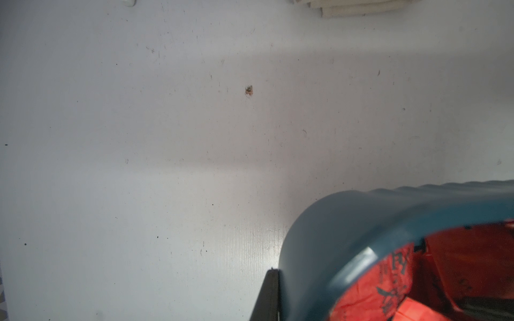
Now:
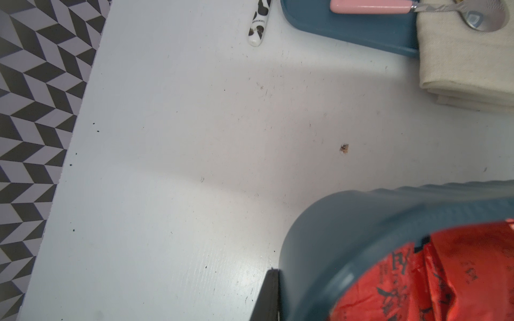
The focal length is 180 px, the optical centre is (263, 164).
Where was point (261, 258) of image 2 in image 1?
[202, 212]
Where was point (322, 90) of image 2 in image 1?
[215, 36]
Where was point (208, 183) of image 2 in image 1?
[135, 162]
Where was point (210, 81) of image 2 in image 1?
[103, 59]
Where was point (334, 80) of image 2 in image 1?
[224, 22]
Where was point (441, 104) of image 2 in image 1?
[328, 18]
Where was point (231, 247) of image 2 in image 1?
[173, 212]
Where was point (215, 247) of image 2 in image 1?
[159, 217]
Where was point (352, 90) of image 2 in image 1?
[243, 28]
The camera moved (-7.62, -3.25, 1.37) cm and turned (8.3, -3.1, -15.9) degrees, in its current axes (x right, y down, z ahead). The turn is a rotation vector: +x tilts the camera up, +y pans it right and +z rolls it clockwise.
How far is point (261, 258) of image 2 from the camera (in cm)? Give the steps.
Same point in image 1: (202, 212)
Lens distortion: small, but non-square pixels can throw off triangulation
Depth ≈ 19.9 cm
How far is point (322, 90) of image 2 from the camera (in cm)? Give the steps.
Same point in image 1: (215, 36)
Lens distortion: small, but non-square pixels can throw off triangulation
Depth ≈ 20.9 cm
